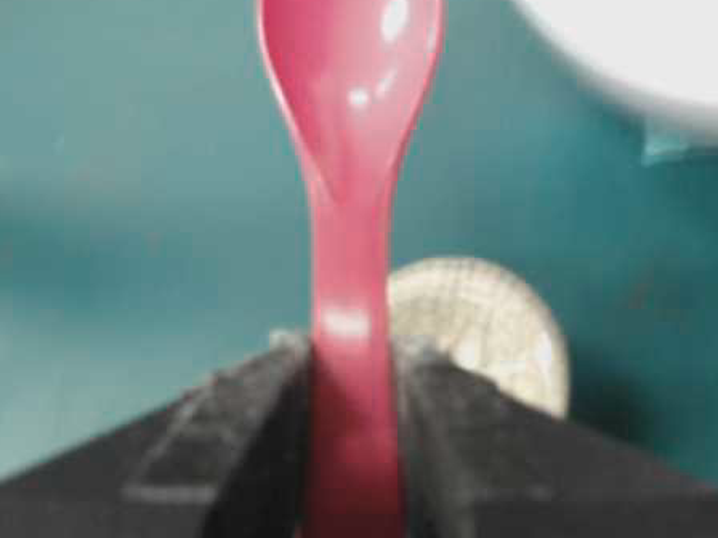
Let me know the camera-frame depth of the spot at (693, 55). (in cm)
32.6

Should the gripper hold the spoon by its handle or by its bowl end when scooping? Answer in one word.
Handle

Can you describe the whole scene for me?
A gripper with dark jaws is holding a pinkish-red spoon over a teal surface. A pale, round, textured object lies partly behind the spoon, and part of a smooth white object shows in the top right corner.

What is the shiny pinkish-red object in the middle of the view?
It is a spoon or small scoop.

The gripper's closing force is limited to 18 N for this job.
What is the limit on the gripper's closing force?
The closing force is limited to 18 N.

